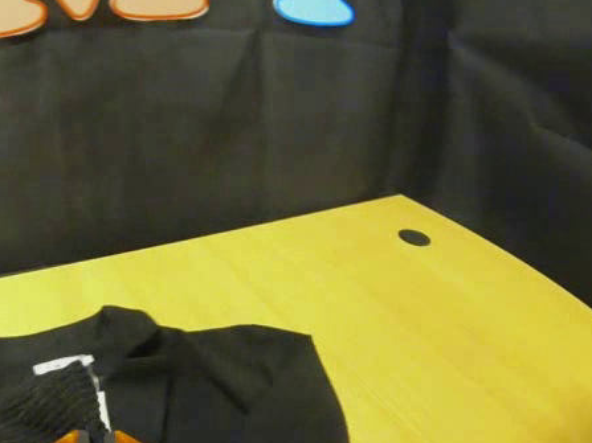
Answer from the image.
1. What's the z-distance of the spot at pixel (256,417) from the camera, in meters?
0.275 meters.
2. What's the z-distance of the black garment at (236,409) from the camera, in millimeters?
283 millimeters.
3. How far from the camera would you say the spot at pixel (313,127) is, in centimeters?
65.1 centimeters.
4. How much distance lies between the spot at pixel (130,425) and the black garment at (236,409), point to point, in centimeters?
8.0 centimeters.
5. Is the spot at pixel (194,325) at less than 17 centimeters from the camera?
No.
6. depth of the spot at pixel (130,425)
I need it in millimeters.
243 millimeters.
